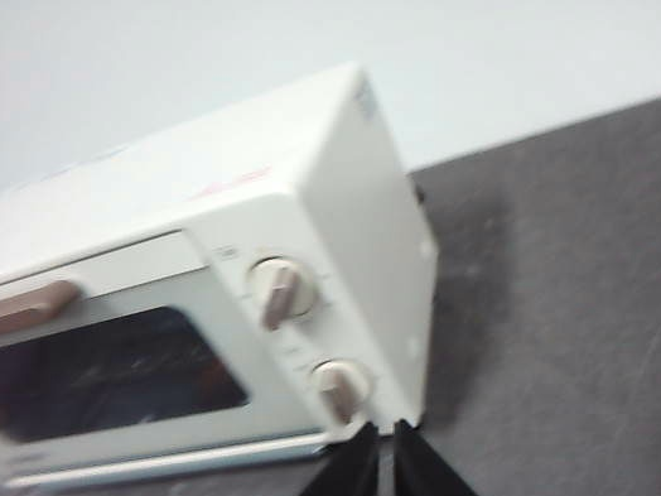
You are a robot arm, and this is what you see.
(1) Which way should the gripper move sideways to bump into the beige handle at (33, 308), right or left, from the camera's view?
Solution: left
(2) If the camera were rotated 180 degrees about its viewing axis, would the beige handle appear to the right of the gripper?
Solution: yes
